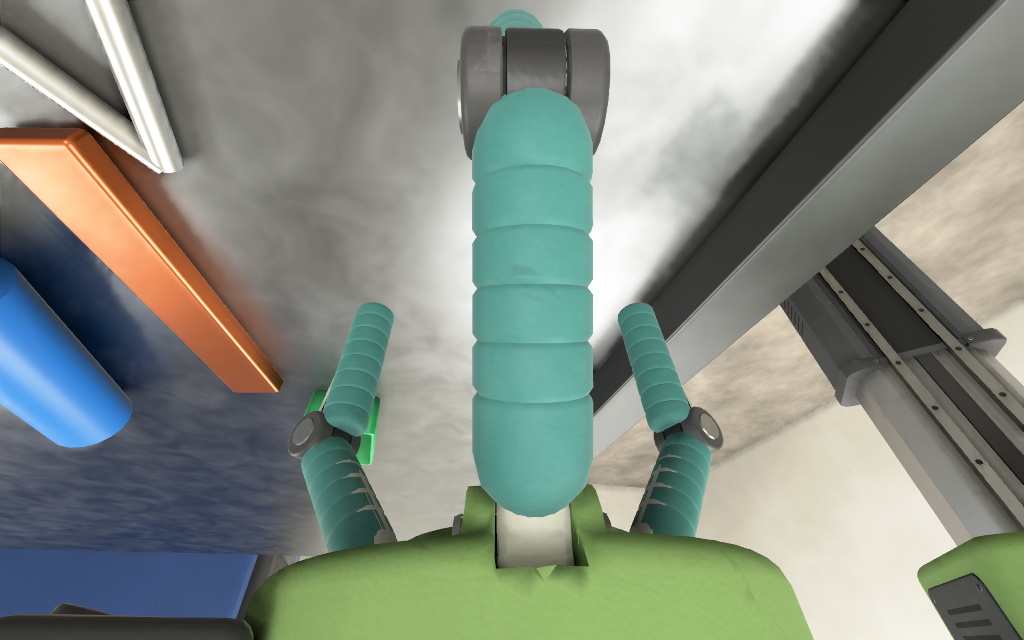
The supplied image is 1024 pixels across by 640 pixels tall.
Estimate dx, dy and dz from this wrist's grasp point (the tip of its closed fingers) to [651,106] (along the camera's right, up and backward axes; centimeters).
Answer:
(8.3, 10.4, -9.9)

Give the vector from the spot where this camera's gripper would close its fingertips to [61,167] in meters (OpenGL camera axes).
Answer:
(-0.265, 0.068, -0.100)

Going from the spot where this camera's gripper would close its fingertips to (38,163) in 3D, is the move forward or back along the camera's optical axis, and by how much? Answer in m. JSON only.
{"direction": "forward", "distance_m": 0.098}

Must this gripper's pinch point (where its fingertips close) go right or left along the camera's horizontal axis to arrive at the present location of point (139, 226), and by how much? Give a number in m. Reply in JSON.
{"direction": "left", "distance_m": 0.251}

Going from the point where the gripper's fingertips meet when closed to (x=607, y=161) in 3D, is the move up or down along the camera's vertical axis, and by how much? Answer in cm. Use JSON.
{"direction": "up", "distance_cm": 8.1}

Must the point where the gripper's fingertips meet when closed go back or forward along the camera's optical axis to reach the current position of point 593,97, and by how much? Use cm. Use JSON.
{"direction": "back", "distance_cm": 8.8}

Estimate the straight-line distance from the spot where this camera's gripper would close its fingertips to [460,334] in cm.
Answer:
26.5

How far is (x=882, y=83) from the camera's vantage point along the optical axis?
19.8 cm

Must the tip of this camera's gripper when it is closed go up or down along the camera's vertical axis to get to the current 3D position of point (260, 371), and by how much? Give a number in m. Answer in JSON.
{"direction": "down", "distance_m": 0.075}

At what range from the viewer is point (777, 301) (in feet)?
0.967

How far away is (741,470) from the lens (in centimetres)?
292.5

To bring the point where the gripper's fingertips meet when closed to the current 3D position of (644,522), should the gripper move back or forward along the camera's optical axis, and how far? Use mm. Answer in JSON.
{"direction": "back", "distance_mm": 39}

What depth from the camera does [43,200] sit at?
9.63 inches

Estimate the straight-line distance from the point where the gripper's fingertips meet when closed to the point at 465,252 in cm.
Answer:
18.5

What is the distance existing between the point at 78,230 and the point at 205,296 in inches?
3.21

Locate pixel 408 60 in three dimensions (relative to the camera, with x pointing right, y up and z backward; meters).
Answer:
(-0.056, 0.139, -0.208)

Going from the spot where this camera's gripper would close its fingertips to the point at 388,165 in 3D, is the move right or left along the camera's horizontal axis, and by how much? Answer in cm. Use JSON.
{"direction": "left", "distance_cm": 7.9}

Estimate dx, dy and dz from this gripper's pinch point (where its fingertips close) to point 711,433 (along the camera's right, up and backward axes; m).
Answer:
(0.061, -0.056, 0.013)

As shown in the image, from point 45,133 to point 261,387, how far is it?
0.267 m

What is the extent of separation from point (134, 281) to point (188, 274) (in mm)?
39
